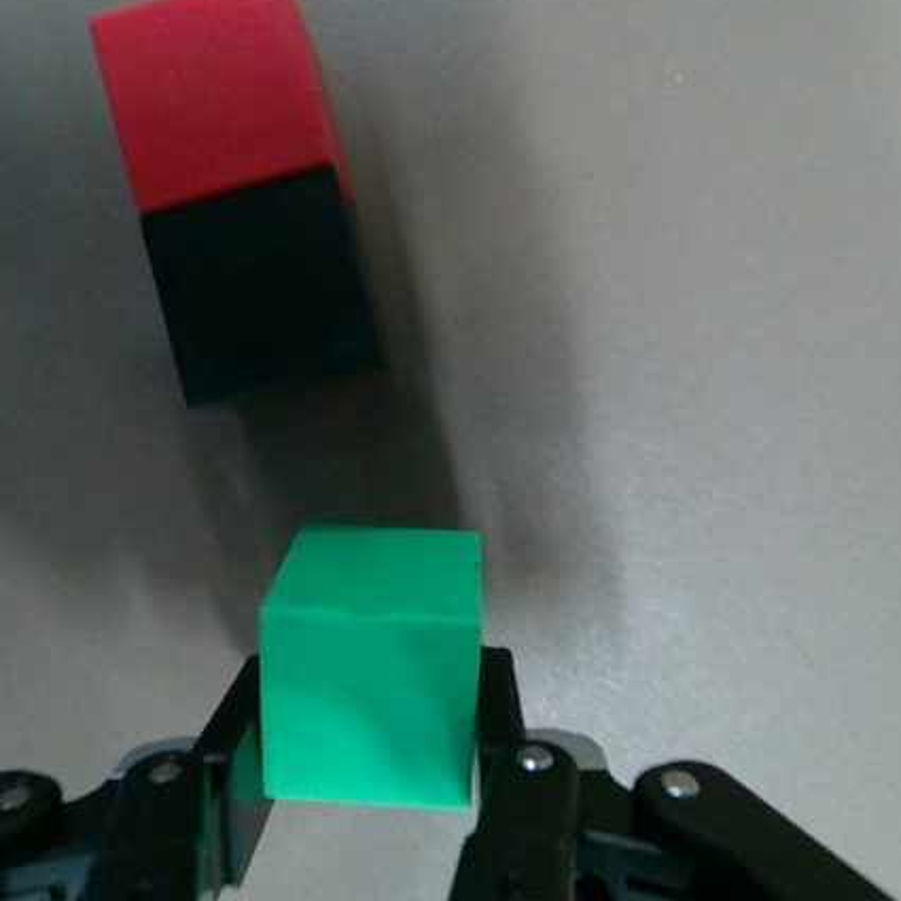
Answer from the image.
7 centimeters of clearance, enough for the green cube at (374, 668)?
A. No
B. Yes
B
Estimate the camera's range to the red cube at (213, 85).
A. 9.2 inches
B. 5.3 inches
B
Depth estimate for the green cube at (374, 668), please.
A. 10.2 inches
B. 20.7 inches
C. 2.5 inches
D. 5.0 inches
D
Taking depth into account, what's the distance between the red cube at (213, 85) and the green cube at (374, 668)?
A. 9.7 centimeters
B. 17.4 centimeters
A
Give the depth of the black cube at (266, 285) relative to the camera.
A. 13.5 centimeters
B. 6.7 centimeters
A
